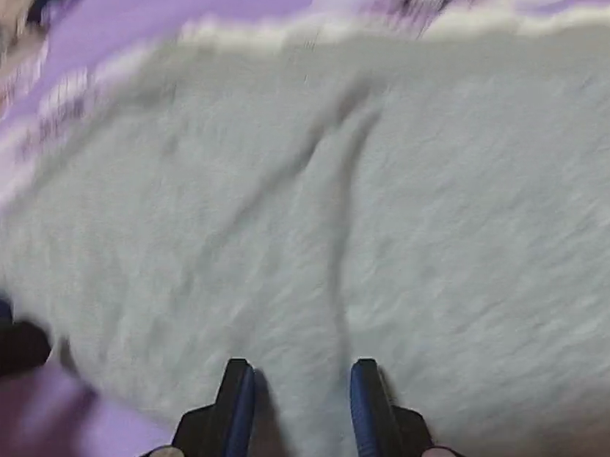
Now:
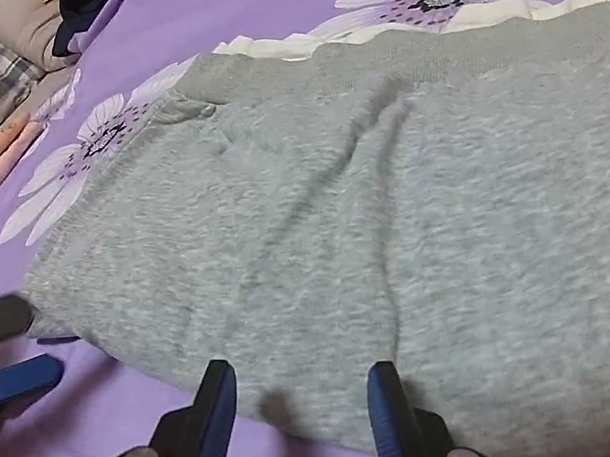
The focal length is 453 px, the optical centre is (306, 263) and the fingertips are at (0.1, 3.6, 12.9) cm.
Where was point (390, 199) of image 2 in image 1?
[347, 212]
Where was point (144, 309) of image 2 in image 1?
[73, 307]
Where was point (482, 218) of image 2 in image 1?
[448, 242]
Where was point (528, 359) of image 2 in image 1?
[486, 408]
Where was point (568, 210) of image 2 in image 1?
[543, 243]
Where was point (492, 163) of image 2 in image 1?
[463, 183]
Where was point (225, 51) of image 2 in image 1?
[190, 41]
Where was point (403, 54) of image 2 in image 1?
[376, 57]
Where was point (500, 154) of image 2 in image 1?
[473, 174]
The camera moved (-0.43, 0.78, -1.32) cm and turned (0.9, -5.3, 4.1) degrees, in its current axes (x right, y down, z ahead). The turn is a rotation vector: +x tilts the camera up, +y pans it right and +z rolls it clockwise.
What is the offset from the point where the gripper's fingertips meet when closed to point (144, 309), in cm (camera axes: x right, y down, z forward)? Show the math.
Match in image 1: (73, 307)
Lens distortion: too large to triangulate
Depth by eye ≈ 17.7 cm
Right of the camera ≈ -6.7 cm
Down from the camera ≈ 1.9 cm
From the fingertips = (right, down, depth) − fingertips = (-6.7, 1.9, 17.7) − (0.1, 3.6, 12.9) = (-6.8, -1.7, 4.8) cm
Is that point where the fingertips would close? no
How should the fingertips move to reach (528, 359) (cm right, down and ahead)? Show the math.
Match in image 1: (486, 408)
Lens distortion: large, but it mostly cancels out here
With the camera's turn undone = (486, 408) rotated by (-0.9, 5.3, -4.1) degrees = (548, 407)
Parallax in y = 407 − 359 = 48 px
Pixels from centre = 407 − 263 = 144 px
Depth = (focal length × move down − pixels from centre × move ahead) ÷ parallax = (453 × 0.78 − 144 × (-1.32)) ÷ 48 = (353.34 − (-190.08)) ÷ 48 = 543.42 ÷ 48 = 11.3 cm
Right of the camera ≈ 6.2 cm
Down from the camera ≈ 2.7 cm
From the fingertips = (right, down, depth) − fingertips = (6.2, 2.7, 11.3) − (0.1, 3.6, 12.9) = (6.1, -0.9, -1.6) cm
Is that point where the fingertips would close? no
